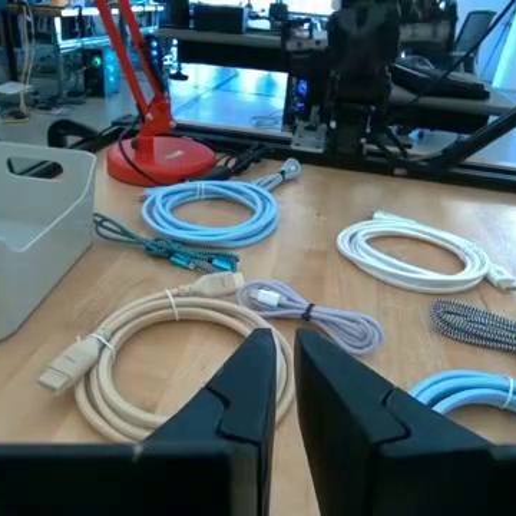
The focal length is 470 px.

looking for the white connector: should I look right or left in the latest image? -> left
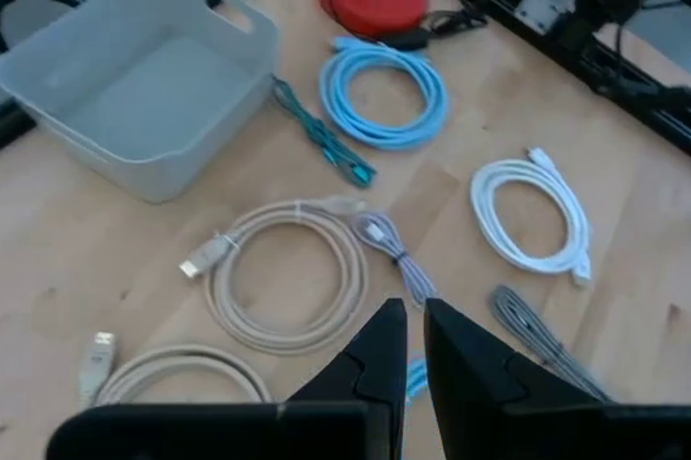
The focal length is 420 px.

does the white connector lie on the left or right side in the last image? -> left
